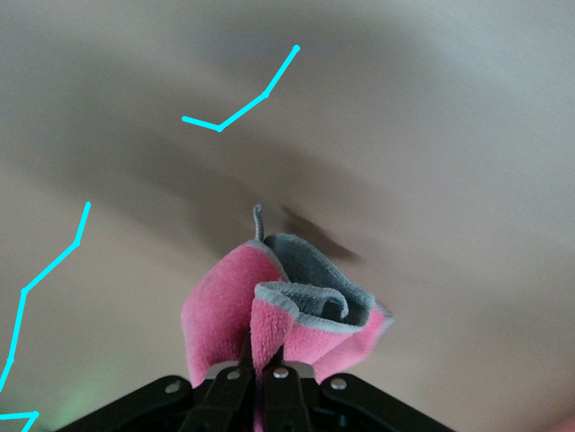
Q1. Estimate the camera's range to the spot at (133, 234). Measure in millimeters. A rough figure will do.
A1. Depth: 288 millimeters.

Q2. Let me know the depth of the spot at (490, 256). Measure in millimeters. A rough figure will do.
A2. 232 millimeters from the camera.

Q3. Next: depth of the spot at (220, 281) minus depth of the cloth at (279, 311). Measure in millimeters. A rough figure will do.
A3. The gap is 30 millimeters.

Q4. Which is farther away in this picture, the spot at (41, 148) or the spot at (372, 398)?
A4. Looks like the spot at (41, 148).

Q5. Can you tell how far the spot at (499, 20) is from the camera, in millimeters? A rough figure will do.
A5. Roughly 172 millimeters from the viewpoint.

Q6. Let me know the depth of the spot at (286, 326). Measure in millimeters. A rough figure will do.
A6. 138 millimeters.

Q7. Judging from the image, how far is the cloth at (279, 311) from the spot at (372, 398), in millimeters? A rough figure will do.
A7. Somewhere around 49 millimeters.

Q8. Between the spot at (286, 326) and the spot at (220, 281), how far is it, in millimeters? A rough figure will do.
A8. My estimate is 45 millimeters.

